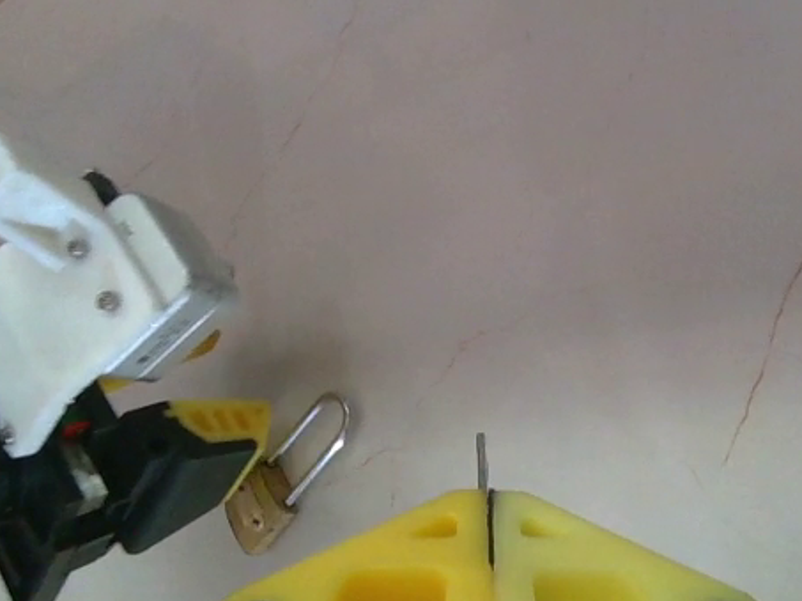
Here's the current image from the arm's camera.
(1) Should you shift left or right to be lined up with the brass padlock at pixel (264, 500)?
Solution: Left, judging by the image.
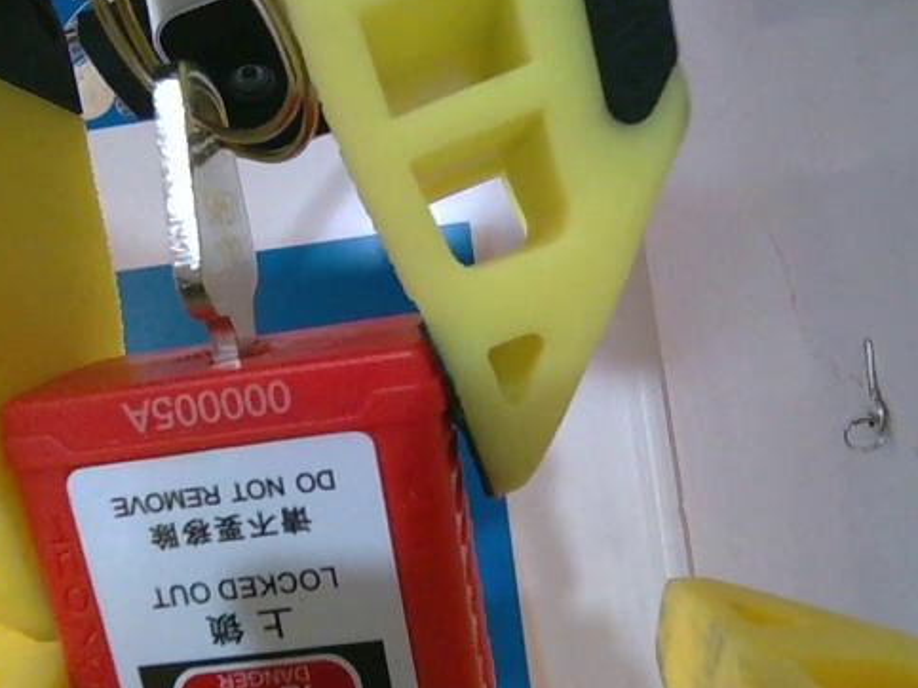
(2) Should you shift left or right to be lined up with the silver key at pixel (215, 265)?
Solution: Left, judging by the image.
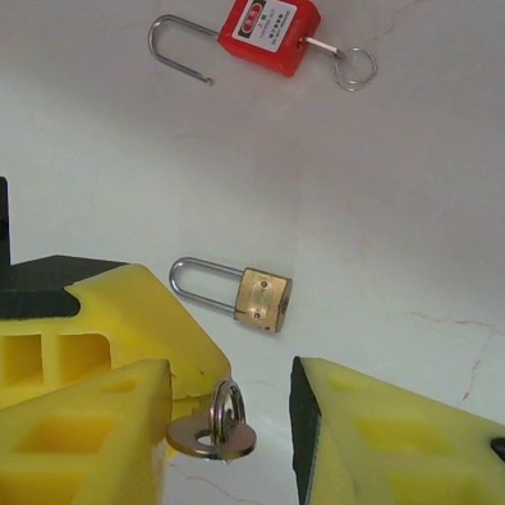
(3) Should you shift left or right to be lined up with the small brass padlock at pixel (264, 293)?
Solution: Right, judging by the image.
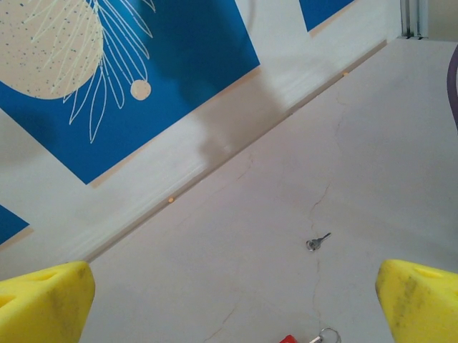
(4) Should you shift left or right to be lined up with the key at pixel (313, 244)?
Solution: Right, judging by the image.
